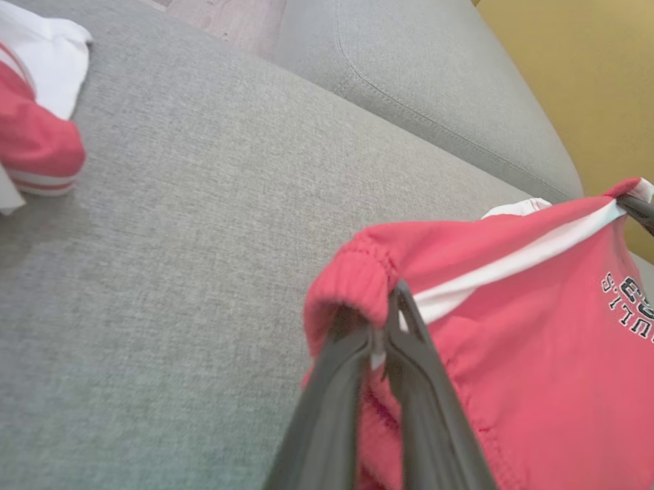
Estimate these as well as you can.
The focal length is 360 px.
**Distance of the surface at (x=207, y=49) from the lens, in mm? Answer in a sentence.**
From the viewpoint of this photo, the surface at (x=207, y=49) is 260mm away.

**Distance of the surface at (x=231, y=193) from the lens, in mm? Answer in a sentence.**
From the viewpoint of this photo, the surface at (x=231, y=193) is 182mm away.

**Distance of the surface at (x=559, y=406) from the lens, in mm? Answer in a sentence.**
From the viewpoint of this photo, the surface at (x=559, y=406) is 158mm away.

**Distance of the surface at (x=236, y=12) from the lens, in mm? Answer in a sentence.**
From the viewpoint of this photo, the surface at (x=236, y=12) is 1096mm away.

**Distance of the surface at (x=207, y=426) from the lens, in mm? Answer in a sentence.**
From the viewpoint of this photo, the surface at (x=207, y=426) is 120mm away.

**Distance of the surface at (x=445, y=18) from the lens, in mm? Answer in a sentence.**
From the viewpoint of this photo, the surface at (x=445, y=18) is 712mm away.

